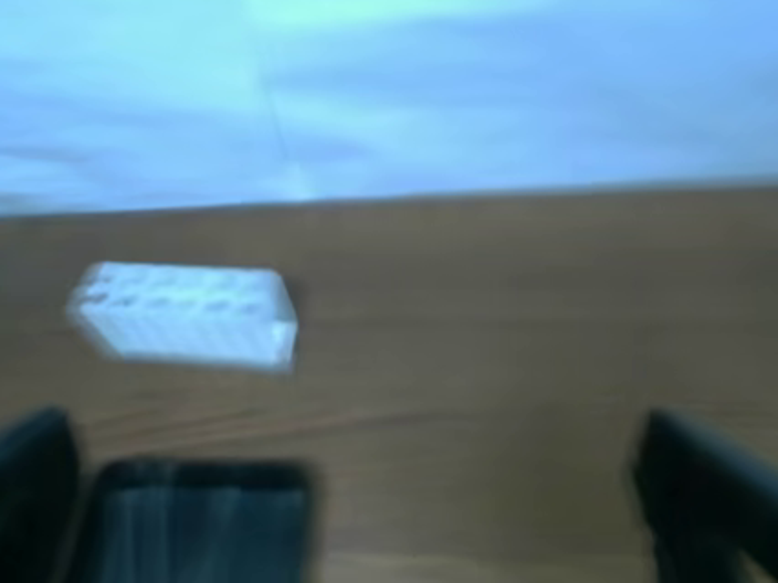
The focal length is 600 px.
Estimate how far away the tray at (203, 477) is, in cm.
50.1
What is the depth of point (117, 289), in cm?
54.1
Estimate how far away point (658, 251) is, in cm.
59.9
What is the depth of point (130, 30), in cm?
53.6
